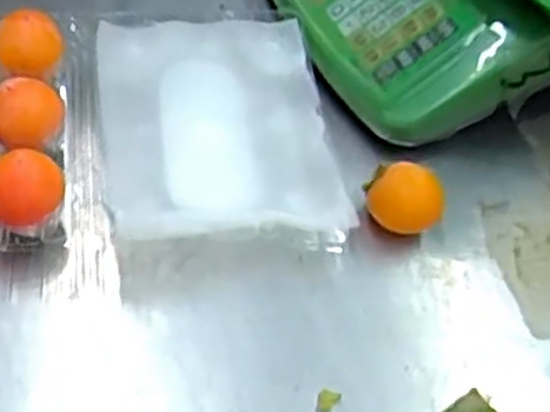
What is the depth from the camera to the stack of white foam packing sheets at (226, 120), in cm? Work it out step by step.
Edges: (101, 162), (338, 164)
True span across the line of sight ≈ 15.4 cm
Span in pixels = √((338 - 101)² + (164 - 162)²) = 237 px
Focal length ≈ 800 px
Depth = focal length · true span / span in pixels = 800 · 15.4 / 237 = 52.0 cm
